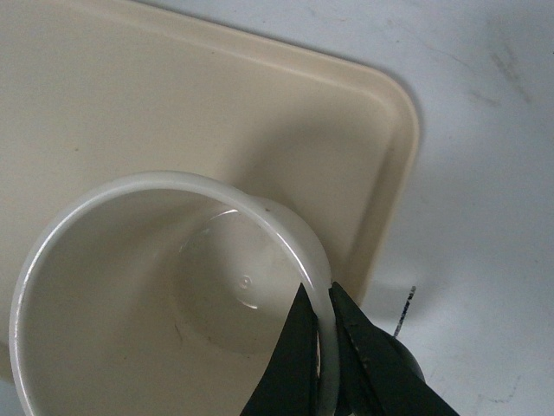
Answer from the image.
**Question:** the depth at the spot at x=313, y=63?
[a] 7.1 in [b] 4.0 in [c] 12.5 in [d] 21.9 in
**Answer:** [a] 7.1 in

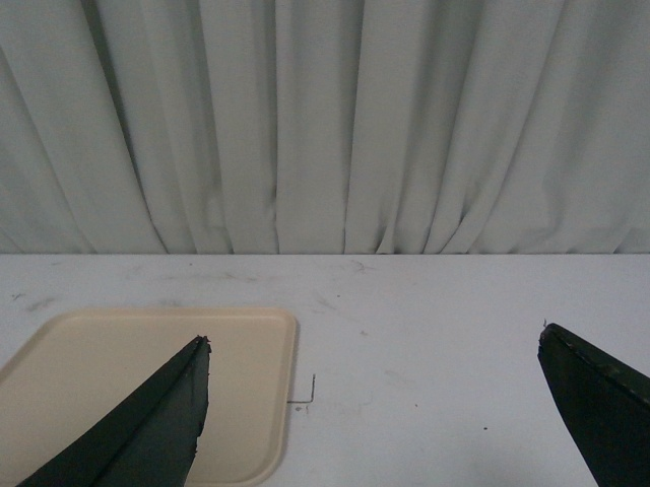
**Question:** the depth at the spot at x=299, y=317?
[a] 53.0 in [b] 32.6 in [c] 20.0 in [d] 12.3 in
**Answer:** [c] 20.0 in

